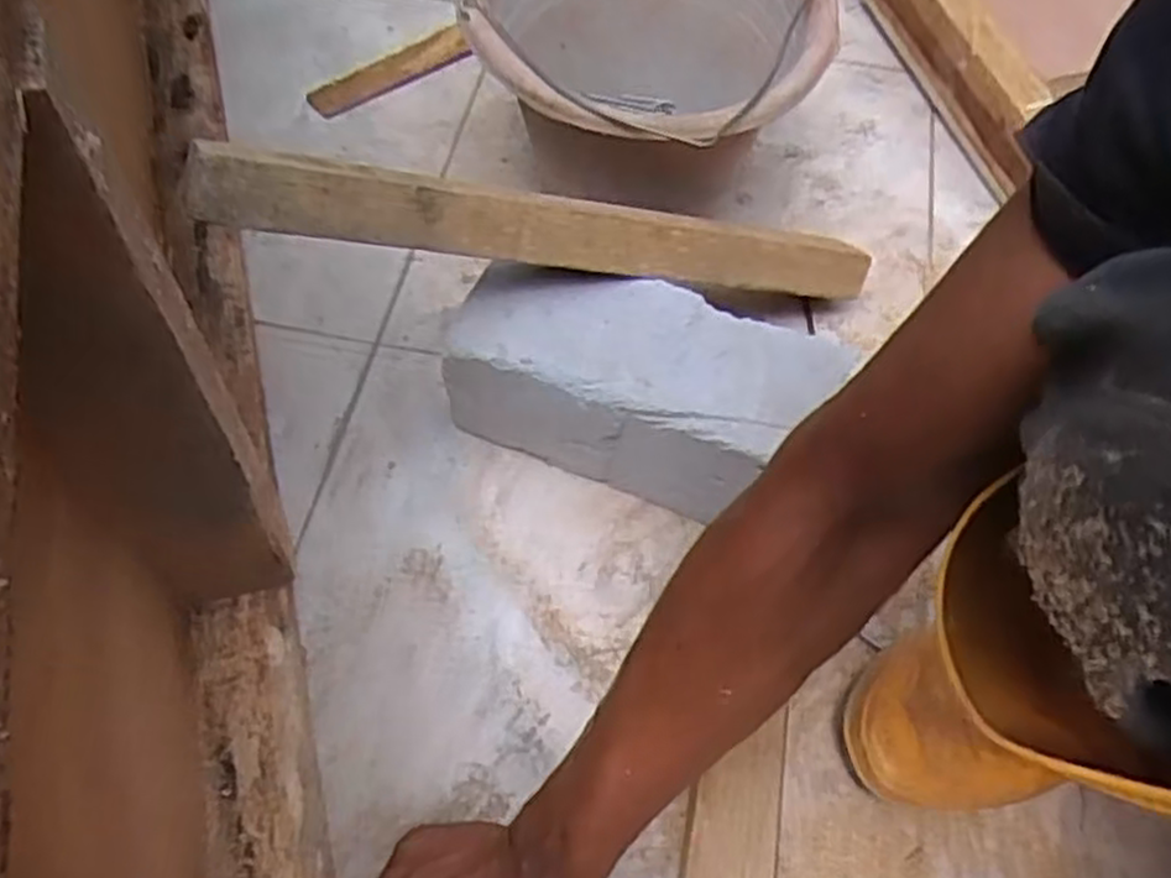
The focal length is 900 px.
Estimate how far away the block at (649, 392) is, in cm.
58.3
